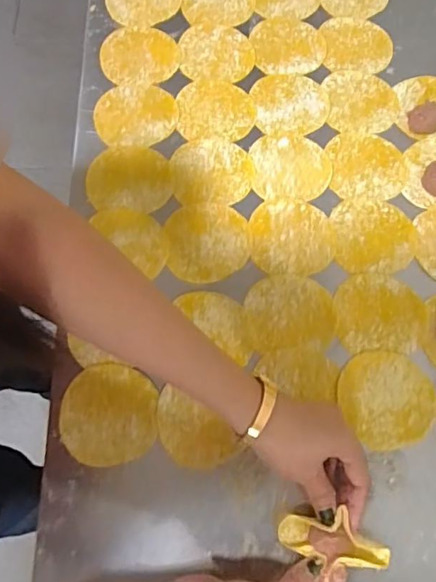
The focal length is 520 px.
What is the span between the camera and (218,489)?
1.574ft

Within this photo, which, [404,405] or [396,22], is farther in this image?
[396,22]

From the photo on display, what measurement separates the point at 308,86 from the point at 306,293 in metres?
0.233

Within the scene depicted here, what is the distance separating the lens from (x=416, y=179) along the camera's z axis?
0.523 m

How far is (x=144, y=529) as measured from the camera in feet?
1.579

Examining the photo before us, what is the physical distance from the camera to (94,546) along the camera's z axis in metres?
0.479

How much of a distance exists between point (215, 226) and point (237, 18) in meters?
0.254

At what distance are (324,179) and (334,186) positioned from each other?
0.50 inches

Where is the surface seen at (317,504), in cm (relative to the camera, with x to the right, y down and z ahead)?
(7.9, 15.9, 44.2)

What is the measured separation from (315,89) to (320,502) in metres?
0.398

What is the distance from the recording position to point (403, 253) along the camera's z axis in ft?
1.680

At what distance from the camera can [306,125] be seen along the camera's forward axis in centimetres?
53.7

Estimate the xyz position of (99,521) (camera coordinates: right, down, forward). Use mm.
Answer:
(-96, 182, 482)

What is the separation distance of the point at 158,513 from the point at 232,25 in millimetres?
495

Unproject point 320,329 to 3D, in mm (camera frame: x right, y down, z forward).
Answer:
(97, 31, 502)

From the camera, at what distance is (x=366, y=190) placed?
0.523 metres

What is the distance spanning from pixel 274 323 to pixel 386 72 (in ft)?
1.005

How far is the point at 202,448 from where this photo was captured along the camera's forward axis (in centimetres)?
48.2

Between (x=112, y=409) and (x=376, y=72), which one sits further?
(x=376, y=72)

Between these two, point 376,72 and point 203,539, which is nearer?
point 203,539

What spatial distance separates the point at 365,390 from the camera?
1.605 ft
